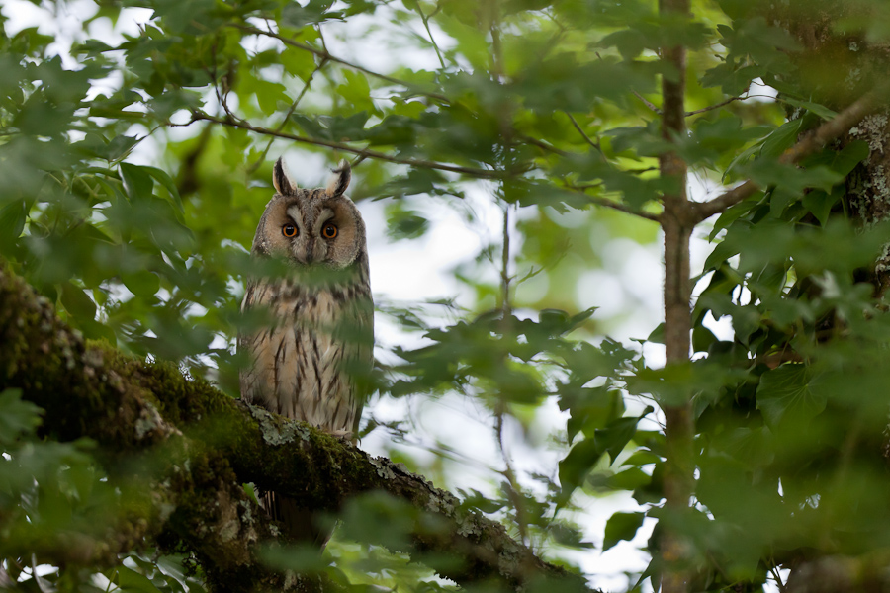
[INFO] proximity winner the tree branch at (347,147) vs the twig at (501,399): twig
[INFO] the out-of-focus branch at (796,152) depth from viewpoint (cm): 115
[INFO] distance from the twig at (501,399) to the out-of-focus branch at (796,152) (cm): 42
